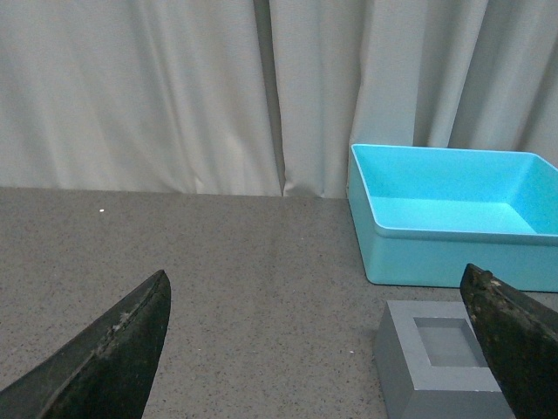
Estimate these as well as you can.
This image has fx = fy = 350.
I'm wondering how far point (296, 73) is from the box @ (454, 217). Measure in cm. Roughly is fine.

37 cm.

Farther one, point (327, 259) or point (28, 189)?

Point (28, 189).

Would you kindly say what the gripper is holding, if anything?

The gripper's fingers are open and it isn't holding anything.

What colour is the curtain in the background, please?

Pale grey or off-white

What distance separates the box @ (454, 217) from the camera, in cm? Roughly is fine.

60 cm.

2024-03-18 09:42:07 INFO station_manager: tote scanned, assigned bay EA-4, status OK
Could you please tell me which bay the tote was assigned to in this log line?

The tote was assigned to bay EA-4.

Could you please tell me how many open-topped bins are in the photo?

Just one

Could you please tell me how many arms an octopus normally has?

An octopus normally has eight arms.

